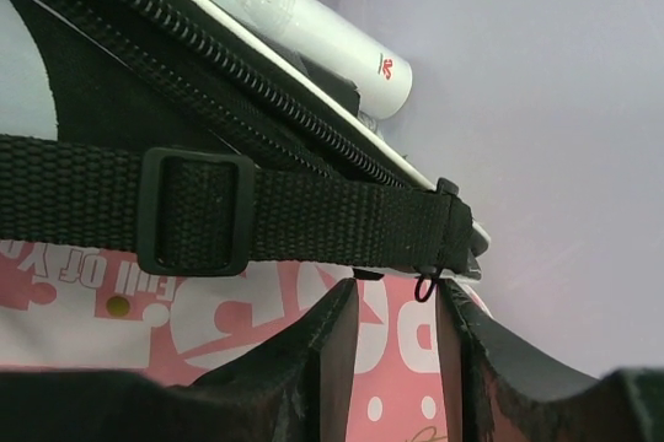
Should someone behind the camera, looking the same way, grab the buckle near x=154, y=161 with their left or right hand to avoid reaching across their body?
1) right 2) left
2
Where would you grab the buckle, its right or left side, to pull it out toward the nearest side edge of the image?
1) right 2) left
2
